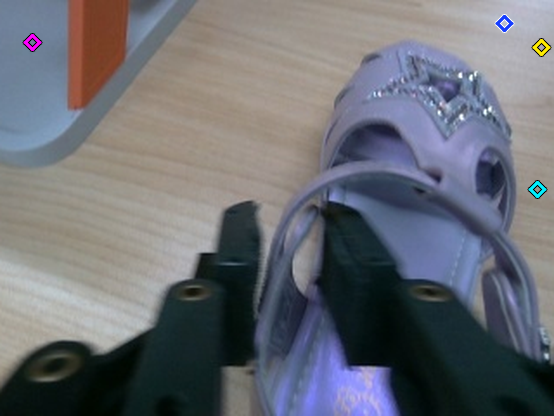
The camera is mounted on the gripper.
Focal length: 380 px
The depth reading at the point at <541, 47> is 21.9 centimeters.
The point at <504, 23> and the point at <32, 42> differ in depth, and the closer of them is the point at <32, 42>.
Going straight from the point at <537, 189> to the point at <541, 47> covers 10.2 centimeters.
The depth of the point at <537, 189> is 17.1 centimeters.
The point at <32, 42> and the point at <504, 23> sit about 26.7 centimeters from each other.
